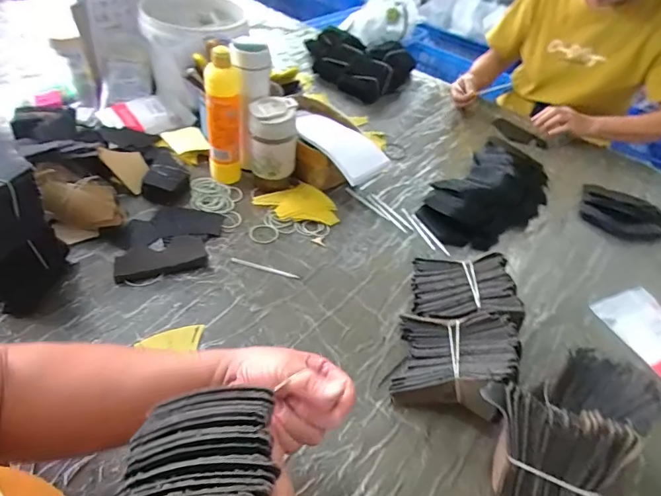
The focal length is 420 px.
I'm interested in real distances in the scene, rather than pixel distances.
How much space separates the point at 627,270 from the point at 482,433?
1.470 ft

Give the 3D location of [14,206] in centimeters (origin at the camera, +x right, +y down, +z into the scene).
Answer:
(-33.4, -4.4, 44.9)

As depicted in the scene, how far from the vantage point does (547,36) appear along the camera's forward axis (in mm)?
1050

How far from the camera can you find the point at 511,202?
80.9 cm

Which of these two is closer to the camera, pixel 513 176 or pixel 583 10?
pixel 513 176

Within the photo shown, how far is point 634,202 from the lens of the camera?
0.87 m

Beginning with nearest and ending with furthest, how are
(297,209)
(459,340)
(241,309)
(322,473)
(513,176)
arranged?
(322,473) < (459,340) < (241,309) < (297,209) < (513,176)

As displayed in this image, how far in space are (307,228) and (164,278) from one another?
244mm

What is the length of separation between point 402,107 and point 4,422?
99.8 cm

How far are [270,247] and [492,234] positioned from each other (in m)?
0.40

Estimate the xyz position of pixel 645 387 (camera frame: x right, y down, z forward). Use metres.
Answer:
(0.324, 0.143, 0.436)

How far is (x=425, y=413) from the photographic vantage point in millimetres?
529

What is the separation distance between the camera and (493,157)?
0.88 metres

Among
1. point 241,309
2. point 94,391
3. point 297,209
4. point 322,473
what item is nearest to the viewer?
point 94,391

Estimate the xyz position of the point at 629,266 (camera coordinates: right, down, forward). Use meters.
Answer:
(0.532, 0.032, 0.754)

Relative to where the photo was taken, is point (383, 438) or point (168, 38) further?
point (168, 38)

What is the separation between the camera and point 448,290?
61.8 centimetres

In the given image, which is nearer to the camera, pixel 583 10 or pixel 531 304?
pixel 531 304

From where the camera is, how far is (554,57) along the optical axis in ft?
3.47

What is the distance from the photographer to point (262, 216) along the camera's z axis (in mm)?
731

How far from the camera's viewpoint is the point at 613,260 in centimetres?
76.6

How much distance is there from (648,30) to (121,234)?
114.8 cm

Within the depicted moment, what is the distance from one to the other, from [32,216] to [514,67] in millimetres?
1284
